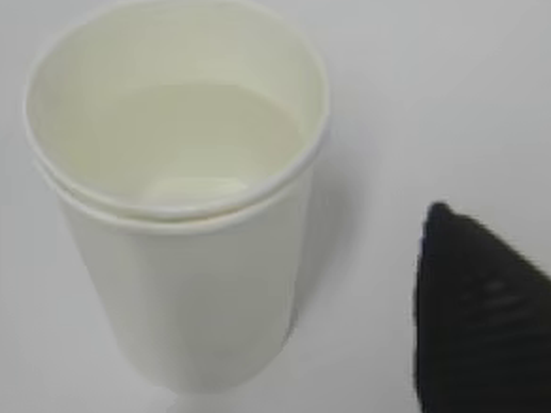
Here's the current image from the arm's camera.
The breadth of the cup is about 2.5 inches.
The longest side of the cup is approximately 4.1 inches.
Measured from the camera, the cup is 10.3 inches away.
